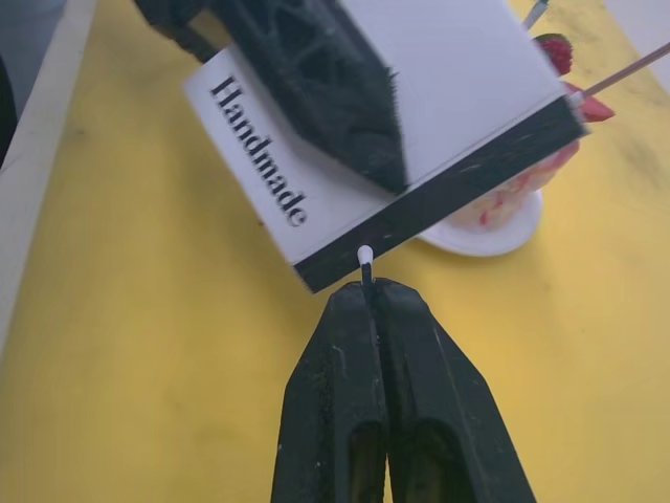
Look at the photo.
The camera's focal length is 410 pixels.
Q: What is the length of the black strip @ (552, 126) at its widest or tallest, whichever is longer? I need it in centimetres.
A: 7.7 cm
